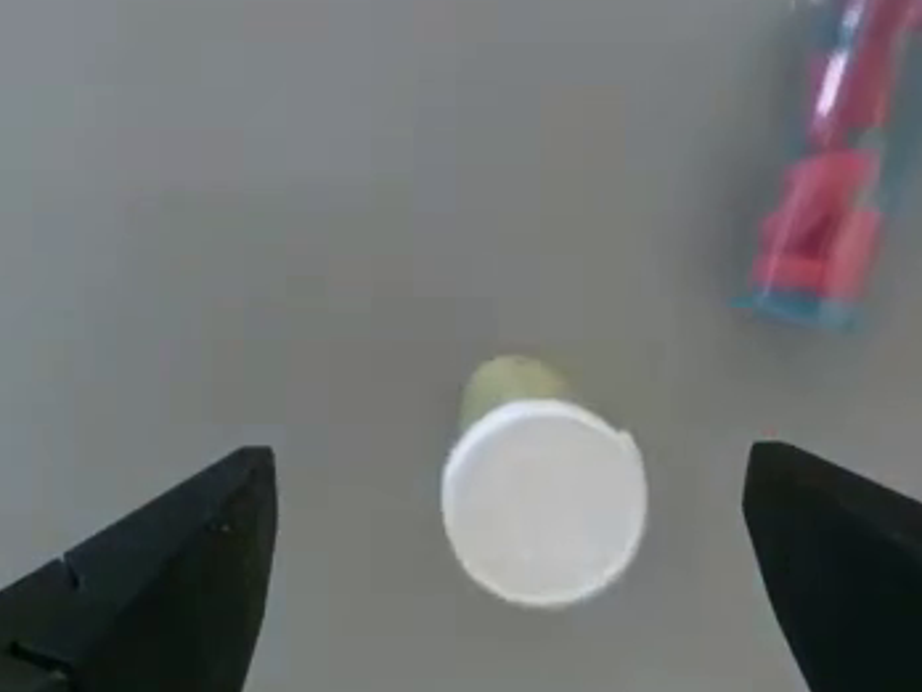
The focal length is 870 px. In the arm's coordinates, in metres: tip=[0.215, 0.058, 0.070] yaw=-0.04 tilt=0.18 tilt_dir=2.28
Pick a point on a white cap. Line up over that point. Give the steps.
White cap: at (541, 502)
Spot straight below the gripper: (534, 493)
Error right in the image ~ 0.001 m
Error up in the image ~ 0.002 m
Image right, in the arm's axes = (cos(yaw), sin(yaw)) = (cos(-0.04), sin(-0.04)) = (0.999, -0.040)
Image up, in the arm's axes = (-sin(yaw), cos(yaw)) = (0.040, 0.999)
Move = error right * image right + error up * image up = 0.001 * (0.999, -0.040) + 0.002 * (0.040, 0.999) = (0.001, 0.002) m
Target = tip + move = (0.215, 0.058) + (0.001, 0.002) = (0.216, 0.060) m
Length of the move = sqrt(0.001**2 + 0.002**2) = 0.002 m
Lined up before moving (within 0.02 m)? 0.002 < 0.02, so yes
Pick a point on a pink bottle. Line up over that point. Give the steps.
Pink bottle: at (857, 133)
Spot straight below the gripper: (534, 493)
Error right in the image ~ 0.050 m
Error up in the image ~ 0.045 m
Image right, in the arm's axes = (cos(yaw), sin(yaw)) = (cos(-0.04), sin(-0.04)) = (0.999, -0.040)
Image up, in the arm's axes = (-sin(yaw), cos(yaw)) = (0.040, 0.999)
Move = error right * image right + error up * image up = 0.050 * (0.999, -0.040) + 0.045 * (0.040, 0.999) = (0.052, 0.043) m
Target = tip + move = (0.215, 0.058) + (0.052, 0.043) = (0.267, 0.101) m
Length of the move = sqrt(0.052**2 + 0.043**2) = 0.067 m
Lined up before moving (within 0.02 m)? 0.067 >= 0.02, so no
